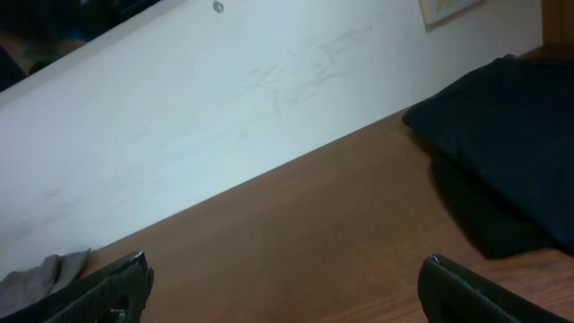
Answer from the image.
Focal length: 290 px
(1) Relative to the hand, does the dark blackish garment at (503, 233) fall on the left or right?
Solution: Right.
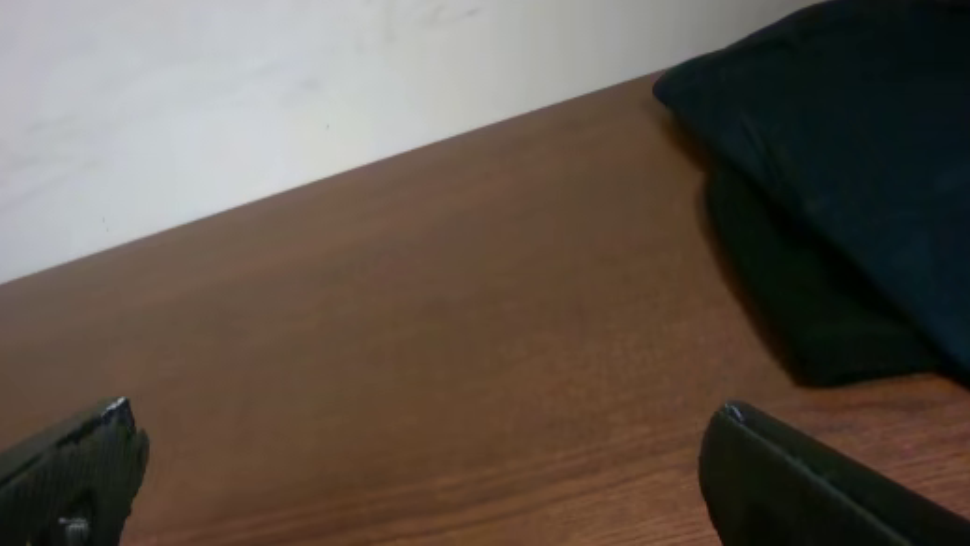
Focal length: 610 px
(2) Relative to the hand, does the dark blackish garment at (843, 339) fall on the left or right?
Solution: Right.
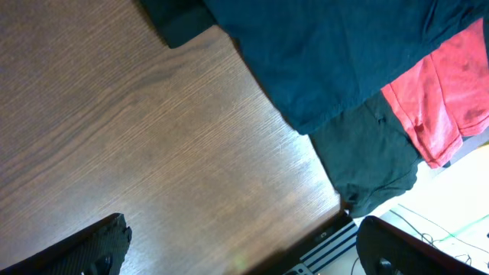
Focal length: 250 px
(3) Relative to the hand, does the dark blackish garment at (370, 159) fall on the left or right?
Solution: Right.
